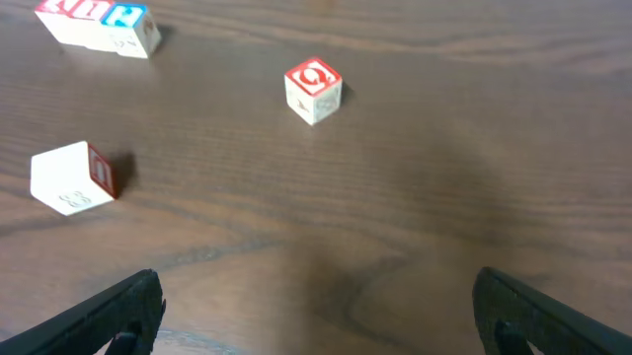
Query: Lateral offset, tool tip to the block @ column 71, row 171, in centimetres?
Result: 14.3 centimetres left
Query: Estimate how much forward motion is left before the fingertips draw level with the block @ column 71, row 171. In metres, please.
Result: About 0.099 metres
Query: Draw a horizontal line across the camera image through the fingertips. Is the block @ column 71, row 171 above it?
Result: Yes
